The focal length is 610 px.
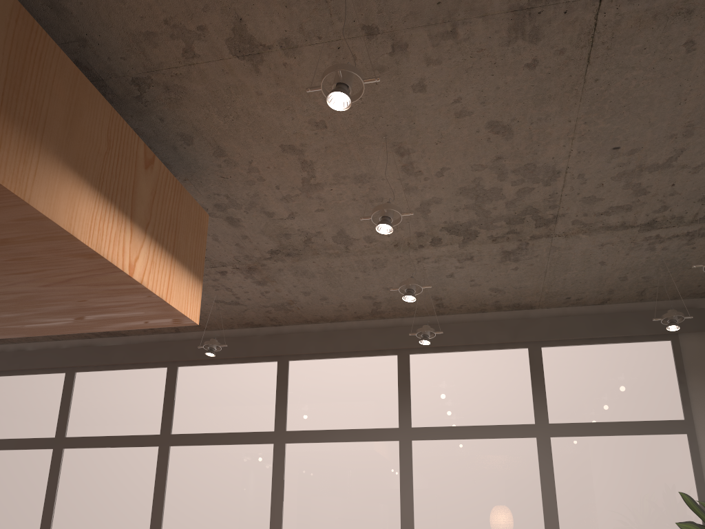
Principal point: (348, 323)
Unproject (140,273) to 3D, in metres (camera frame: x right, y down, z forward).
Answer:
(-0.81, -0.19, 2.35)

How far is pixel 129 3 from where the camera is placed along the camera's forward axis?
2.05 m

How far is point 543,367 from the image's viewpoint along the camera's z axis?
464 centimetres

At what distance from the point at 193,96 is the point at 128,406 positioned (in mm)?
3517

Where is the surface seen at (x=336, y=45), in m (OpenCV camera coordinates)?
(-0.04, -1.02, 2.22)

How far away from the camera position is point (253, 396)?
5.09 m

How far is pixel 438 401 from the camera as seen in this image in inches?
186

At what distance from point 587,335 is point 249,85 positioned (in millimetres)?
3265

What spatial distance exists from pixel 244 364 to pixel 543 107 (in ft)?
11.1

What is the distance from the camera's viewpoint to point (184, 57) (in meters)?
2.28

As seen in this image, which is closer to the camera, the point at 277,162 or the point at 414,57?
the point at 414,57

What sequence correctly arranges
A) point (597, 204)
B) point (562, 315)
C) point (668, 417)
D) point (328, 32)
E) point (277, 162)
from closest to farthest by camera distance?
point (328, 32) → point (277, 162) → point (597, 204) → point (668, 417) → point (562, 315)

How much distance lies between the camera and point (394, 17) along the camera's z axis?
210 cm

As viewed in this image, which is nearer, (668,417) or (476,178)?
(476,178)

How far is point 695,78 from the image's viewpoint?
2.37 metres

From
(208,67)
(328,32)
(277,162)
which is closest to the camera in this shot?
(328,32)

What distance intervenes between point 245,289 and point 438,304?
4.86ft

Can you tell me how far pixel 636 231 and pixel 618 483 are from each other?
5.96 ft

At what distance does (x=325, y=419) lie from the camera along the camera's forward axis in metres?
4.89

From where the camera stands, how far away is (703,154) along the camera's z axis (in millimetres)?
2838

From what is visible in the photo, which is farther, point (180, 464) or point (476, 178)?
point (180, 464)

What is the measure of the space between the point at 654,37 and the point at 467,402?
118 inches

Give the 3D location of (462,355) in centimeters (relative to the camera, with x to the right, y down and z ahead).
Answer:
(90, 25, 481)
